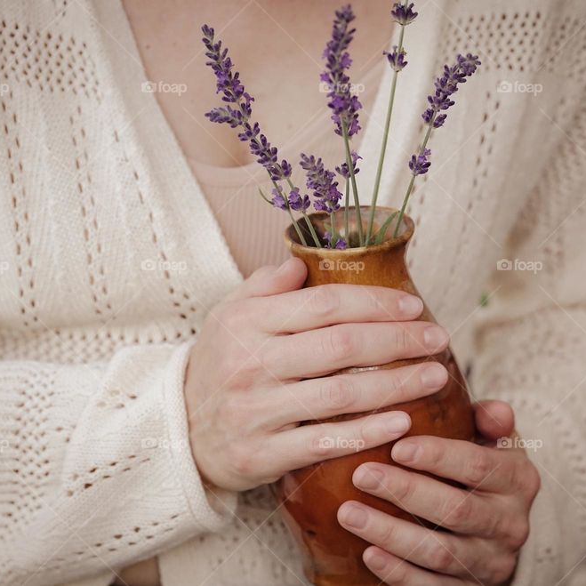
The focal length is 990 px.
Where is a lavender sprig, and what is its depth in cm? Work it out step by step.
Location: (342, 92)
Endpoints: (337, 10), (358, 239)
Size in pixels = √((358 - 337)² + (239 - 10)²) = 230 px
True size ≈ 11.1 cm
Depth = focal length × true size / size in pixels = 990 × 11.1 / 230 = 47.8 cm
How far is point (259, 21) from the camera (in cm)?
66.7
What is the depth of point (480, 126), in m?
0.68
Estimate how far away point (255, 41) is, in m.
0.67
